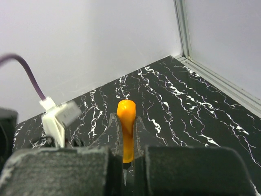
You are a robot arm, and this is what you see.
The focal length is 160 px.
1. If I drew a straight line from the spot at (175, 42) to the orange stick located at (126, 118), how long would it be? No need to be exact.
64 centimetres.
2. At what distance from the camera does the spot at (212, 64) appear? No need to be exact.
55 centimetres.
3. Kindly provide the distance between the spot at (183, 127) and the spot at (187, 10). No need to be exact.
42 centimetres.
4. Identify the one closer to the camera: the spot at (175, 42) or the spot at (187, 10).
The spot at (187, 10).
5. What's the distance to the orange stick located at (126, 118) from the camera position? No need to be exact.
13 centimetres.
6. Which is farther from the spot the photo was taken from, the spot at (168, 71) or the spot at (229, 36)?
The spot at (168, 71).
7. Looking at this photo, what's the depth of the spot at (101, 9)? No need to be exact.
54 centimetres.
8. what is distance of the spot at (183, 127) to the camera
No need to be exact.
40 centimetres.
